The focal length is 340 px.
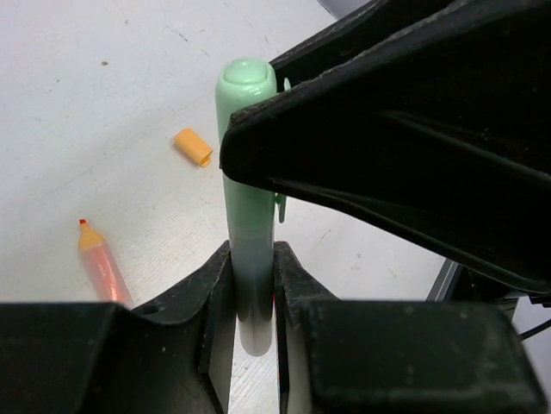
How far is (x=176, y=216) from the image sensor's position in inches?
13.86

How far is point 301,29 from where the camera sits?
54.0 cm

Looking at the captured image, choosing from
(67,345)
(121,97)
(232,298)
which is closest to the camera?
(67,345)

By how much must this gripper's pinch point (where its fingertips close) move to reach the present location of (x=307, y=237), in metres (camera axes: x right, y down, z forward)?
(0.051, 0.016, 0.252)

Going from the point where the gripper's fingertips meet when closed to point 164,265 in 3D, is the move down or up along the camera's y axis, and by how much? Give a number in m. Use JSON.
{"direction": "down", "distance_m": 0.037}

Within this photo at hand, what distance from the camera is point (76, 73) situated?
36.9 centimetres

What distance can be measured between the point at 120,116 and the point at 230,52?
0.608ft

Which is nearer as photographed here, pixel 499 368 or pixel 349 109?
pixel 499 368

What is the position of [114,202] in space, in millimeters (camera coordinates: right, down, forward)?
(-154, -8, 334)

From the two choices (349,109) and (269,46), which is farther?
(269,46)

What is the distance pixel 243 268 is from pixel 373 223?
48 millimetres

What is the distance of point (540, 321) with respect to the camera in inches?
19.70

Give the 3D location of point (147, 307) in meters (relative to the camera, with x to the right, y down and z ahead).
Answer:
(-0.028, 0.022, 0.076)

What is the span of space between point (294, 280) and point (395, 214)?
0.034 meters

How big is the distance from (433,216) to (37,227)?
0.333 metres

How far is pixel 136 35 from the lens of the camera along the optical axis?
1.366ft

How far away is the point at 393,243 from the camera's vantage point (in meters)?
0.448

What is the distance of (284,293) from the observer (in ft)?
0.287

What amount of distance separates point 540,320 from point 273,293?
597 mm

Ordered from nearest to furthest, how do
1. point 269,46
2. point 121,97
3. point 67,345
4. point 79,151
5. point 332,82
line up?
1. point 67,345
2. point 332,82
3. point 79,151
4. point 121,97
5. point 269,46

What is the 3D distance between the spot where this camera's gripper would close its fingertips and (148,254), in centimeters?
21.3

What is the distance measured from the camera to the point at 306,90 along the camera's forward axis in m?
0.066

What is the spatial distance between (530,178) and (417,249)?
426 mm

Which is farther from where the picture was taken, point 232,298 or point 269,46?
point 269,46

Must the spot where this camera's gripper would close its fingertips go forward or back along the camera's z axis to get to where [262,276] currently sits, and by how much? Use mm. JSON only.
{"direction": "back", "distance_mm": 35}

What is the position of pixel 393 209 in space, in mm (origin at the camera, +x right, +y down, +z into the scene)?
(29, 0, 79)

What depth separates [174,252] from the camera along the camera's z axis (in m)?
0.338
